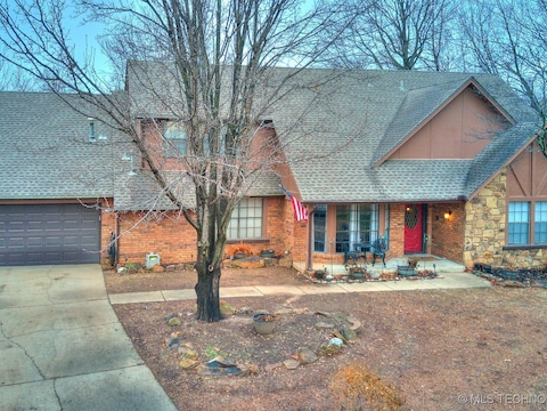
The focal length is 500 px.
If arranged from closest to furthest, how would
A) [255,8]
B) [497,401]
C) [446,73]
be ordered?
[497,401], [255,8], [446,73]

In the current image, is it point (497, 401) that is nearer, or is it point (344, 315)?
point (497, 401)

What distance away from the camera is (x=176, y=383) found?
7036 mm

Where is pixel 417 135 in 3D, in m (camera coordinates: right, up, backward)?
(4.56, 2.22, -15.87)

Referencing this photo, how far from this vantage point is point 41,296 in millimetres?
11432

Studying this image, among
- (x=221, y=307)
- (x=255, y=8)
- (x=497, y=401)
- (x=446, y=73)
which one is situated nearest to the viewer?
(x=497, y=401)

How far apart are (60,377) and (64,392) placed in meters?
0.51

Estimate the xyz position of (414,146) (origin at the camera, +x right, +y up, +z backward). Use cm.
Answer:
(447, 186, -1593)

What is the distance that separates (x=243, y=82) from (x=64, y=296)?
6572 millimetres

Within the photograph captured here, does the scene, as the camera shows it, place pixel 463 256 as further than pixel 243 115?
Yes

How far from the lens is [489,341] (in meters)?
8.92

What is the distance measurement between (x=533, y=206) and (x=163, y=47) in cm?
1242

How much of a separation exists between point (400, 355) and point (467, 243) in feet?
26.0

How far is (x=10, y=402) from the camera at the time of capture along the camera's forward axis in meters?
6.29

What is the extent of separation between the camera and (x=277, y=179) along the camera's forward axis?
1633 centimetres

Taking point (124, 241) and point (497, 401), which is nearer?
point (497, 401)

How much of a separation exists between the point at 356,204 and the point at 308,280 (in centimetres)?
292

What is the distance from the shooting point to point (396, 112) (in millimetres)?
17817

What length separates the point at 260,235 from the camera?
52.9 feet

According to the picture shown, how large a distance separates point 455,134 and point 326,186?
506 centimetres

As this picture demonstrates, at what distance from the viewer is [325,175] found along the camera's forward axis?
14.7 meters

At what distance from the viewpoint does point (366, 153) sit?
1592cm

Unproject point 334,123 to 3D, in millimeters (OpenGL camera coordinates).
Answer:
(2019, 2700, -16587)
